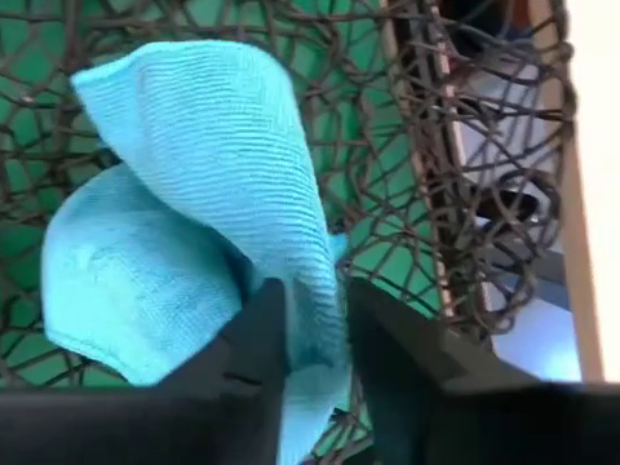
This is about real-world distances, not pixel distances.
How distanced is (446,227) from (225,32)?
20.9 centimetres

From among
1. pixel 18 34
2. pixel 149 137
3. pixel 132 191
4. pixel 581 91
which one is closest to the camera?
pixel 149 137

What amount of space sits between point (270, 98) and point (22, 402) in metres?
0.090

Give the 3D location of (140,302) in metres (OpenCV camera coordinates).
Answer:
(-0.051, 0.021, 0.121)

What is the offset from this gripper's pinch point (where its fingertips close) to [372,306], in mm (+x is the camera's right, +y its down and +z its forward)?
(12, -3, -22)

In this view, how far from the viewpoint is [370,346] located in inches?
3.45

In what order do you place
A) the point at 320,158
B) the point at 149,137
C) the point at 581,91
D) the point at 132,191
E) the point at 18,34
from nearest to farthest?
the point at 149,137 < the point at 132,191 < the point at 18,34 < the point at 320,158 < the point at 581,91

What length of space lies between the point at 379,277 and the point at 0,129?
26.1 cm

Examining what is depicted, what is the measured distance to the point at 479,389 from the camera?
5.8 cm

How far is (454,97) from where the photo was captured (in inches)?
11.43

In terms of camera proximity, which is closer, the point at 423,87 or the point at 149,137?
the point at 149,137

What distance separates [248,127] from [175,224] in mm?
45

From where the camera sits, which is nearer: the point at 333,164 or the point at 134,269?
the point at 134,269

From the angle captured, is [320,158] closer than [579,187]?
Yes

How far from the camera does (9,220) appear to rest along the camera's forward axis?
21.2cm

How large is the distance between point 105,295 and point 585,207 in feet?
1.248

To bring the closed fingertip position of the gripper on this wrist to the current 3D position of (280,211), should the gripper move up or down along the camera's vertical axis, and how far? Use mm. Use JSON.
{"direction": "up", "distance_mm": 24}

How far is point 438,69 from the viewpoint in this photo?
28.8cm

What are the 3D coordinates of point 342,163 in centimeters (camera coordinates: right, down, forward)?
(2.2, -4.8, 29.4)

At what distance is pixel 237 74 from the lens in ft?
0.348

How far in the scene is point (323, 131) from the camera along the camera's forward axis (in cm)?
28.6

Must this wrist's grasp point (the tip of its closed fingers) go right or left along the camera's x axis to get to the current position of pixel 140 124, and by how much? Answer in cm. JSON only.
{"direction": "left", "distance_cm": 4.6}

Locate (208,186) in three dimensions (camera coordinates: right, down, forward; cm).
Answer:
(-2.6, -1.2, 10.5)

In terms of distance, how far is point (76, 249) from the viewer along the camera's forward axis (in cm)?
12.4

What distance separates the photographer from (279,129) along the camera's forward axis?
0.105 m

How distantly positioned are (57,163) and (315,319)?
201mm

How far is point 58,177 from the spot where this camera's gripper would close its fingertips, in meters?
0.191
